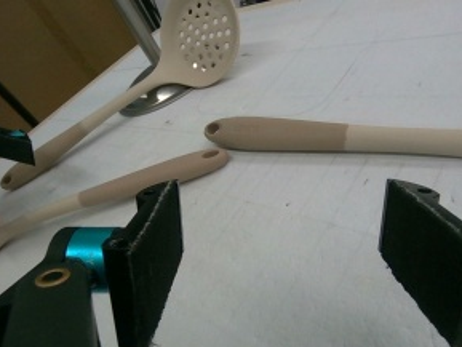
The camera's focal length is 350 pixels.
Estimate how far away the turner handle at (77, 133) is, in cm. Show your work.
Physical size ≈ 21.3 cm
Edge pixels: (2, 187), (155, 78)
Apparent size = √((155 - 2)² + (187 - 78)²) = 188 px
Distance = focal length · physical size / apparent size = 350 · 21.3 / 188 = 39.7 cm
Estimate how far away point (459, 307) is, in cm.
6.7
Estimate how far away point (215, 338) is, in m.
0.16
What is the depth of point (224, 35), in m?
0.34
